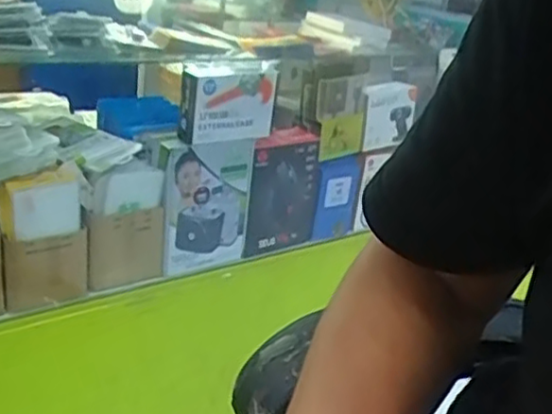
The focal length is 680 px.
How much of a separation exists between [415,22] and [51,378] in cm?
117.1

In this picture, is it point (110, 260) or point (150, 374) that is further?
point (150, 374)

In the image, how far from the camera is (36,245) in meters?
0.867

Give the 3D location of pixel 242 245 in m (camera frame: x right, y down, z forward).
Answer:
(-0.056, 0.063, 1.118)

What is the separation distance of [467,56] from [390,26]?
1406 millimetres

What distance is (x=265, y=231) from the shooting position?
3.754 feet

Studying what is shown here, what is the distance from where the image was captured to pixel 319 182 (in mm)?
1196

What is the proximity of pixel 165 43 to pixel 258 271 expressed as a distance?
0.450 meters

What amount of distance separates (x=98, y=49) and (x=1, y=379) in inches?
23.47

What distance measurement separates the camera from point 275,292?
1200 millimetres

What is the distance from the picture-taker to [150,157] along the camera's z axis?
100.8 cm

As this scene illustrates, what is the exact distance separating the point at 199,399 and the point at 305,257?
1.021 feet

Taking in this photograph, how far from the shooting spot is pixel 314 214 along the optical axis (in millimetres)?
1207

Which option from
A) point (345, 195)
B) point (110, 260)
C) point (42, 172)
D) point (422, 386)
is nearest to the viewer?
point (422, 386)

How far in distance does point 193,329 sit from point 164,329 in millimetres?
56

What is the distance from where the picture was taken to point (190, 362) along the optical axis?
45.01 inches

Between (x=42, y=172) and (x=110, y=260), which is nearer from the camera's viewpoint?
(x=42, y=172)

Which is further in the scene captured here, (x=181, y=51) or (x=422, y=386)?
(x=181, y=51)

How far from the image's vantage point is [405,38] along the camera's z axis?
1.577m

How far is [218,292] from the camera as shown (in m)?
1.119

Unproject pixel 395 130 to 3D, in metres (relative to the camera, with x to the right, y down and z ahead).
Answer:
(0.224, -0.143, 1.281)

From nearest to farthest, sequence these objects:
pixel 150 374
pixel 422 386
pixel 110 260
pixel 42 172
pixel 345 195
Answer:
pixel 422 386 < pixel 42 172 < pixel 110 260 < pixel 150 374 < pixel 345 195

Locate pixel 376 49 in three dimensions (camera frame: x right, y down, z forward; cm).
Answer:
(22.4, -35.1, 152.0)
